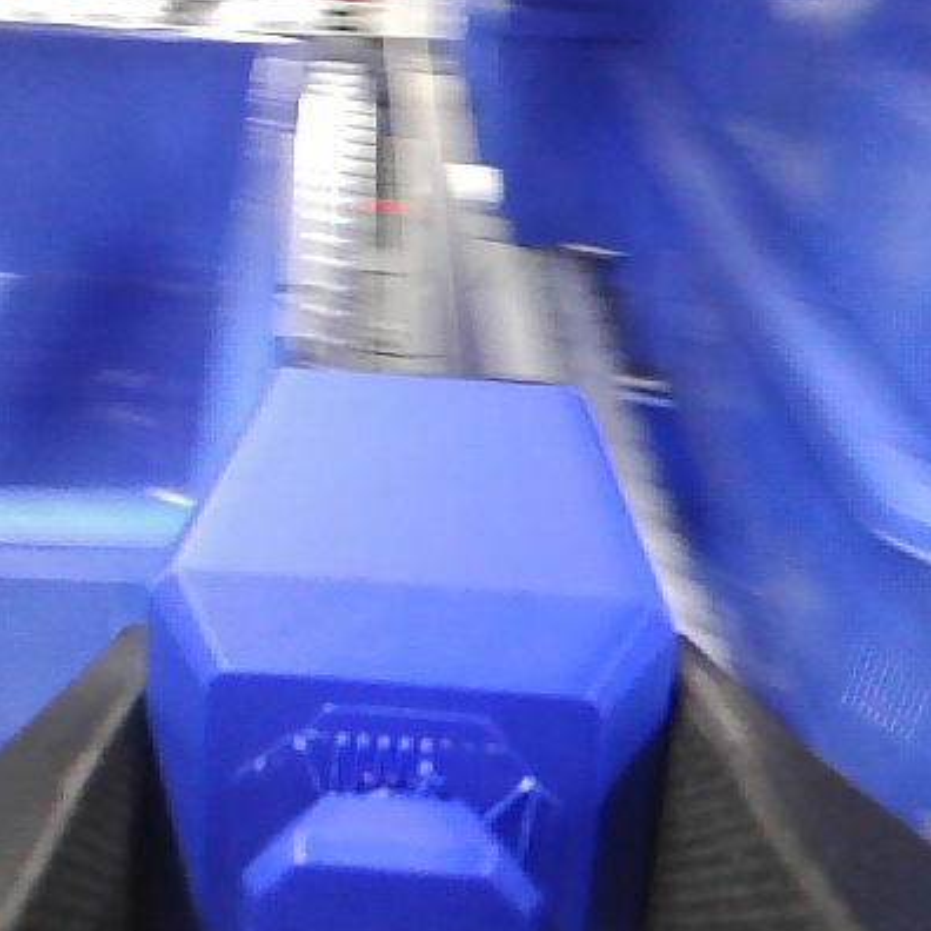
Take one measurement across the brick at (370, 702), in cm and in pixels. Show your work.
True span ~ 4.5 cm
Edges: (149, 691), (668, 719)
Span in the image = sqrt((668 - 149)**2 + (719 - 691)**2) = 520 px
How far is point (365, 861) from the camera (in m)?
0.087
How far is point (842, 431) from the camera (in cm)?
41.0
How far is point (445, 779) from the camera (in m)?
0.092
